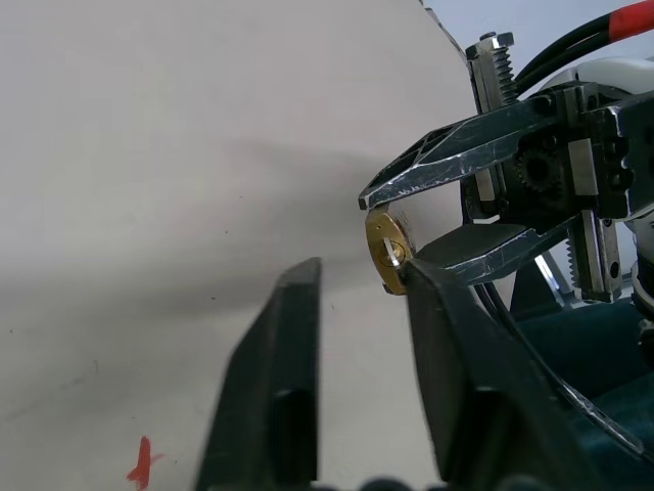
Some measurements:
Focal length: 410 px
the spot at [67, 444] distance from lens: 12.5 centimeters
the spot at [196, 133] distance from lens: 20.8 centimeters
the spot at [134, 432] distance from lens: 13.8 centimeters
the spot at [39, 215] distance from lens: 14.3 centimeters
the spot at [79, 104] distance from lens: 17.0 centimeters
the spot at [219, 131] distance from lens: 21.8 centimeters
